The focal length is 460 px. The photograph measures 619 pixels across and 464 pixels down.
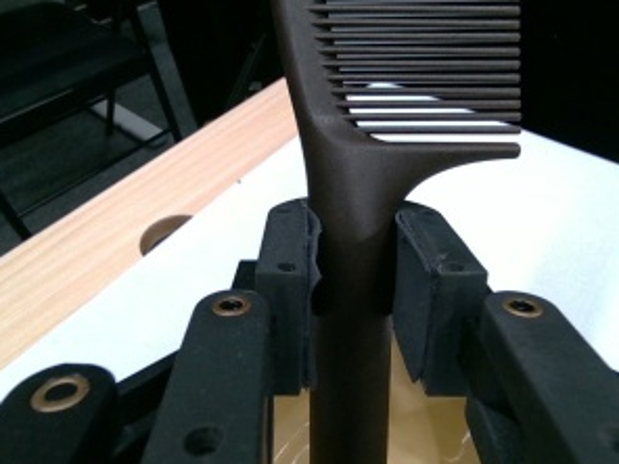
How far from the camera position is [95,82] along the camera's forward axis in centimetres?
96.5

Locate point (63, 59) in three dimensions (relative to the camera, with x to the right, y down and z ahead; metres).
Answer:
(-0.514, -0.361, 0.960)

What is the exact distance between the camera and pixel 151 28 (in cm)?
197.4

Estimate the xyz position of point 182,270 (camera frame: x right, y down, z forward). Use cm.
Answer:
(-7.8, 2.4, 28.4)

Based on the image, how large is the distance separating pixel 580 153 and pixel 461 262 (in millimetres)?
349

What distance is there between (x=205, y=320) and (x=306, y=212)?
4.0 centimetres

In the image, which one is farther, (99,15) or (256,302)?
(99,15)

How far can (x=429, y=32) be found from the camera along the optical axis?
99 mm

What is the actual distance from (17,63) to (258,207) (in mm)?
895

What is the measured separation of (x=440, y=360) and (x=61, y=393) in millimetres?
62

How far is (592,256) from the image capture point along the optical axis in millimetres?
290

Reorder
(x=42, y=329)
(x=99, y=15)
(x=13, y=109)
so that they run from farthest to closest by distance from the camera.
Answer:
1. (x=99, y=15)
2. (x=13, y=109)
3. (x=42, y=329)

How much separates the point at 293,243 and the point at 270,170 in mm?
265

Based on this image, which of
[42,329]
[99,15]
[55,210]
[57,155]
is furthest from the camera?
[99,15]

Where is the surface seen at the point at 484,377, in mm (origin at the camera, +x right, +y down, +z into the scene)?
(29, 24, 73)

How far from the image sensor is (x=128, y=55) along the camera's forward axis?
0.997m

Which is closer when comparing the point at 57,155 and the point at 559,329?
the point at 559,329

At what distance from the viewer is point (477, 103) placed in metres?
0.098

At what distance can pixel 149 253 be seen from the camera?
0.293m

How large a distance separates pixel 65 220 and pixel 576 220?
1.227 feet

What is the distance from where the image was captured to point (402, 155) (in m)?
0.097

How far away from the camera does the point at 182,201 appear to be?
358 millimetres

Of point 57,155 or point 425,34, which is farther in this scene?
point 57,155
